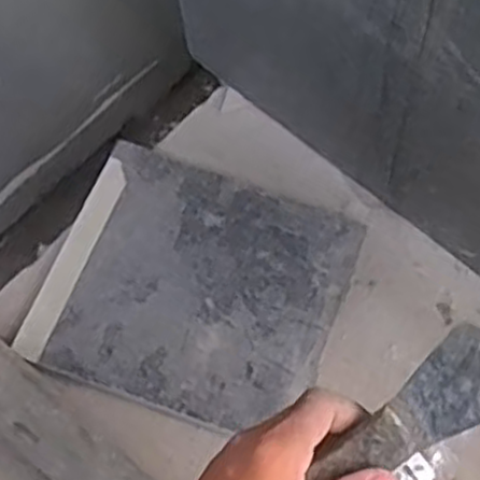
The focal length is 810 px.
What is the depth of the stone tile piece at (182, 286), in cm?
67.9
